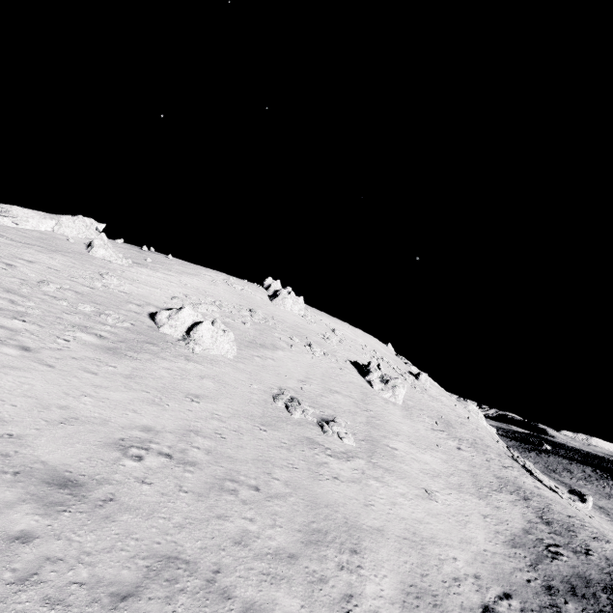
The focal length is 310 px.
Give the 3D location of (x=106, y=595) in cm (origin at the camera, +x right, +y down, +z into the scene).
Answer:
(-495, 717, 762)

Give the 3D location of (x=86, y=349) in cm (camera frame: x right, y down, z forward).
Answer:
(-1293, 259, 1811)

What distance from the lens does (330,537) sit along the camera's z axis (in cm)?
1311

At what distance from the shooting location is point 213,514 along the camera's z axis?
11433mm

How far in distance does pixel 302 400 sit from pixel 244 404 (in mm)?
5781

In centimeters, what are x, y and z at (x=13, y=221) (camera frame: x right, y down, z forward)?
(-3513, -1011, 3707)

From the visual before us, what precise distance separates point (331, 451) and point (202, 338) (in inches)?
527

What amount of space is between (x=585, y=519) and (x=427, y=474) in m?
17.9

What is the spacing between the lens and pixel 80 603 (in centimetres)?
723

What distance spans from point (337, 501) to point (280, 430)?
554cm

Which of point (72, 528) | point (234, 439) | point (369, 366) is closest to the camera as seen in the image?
point (72, 528)

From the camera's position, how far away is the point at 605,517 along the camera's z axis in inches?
1887

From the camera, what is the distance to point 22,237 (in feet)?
109

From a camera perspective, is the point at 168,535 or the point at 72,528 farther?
the point at 168,535

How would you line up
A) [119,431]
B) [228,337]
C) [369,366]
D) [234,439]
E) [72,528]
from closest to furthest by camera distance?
[72,528] < [119,431] < [234,439] < [228,337] < [369,366]

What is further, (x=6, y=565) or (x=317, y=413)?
(x=317, y=413)

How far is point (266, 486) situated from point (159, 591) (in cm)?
639

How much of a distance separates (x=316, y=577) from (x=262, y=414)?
34.1 feet

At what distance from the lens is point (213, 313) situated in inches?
1377

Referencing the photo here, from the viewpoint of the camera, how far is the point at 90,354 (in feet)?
58.4

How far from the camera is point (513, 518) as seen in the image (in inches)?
895

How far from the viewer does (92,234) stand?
147 feet

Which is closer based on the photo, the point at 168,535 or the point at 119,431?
the point at 168,535
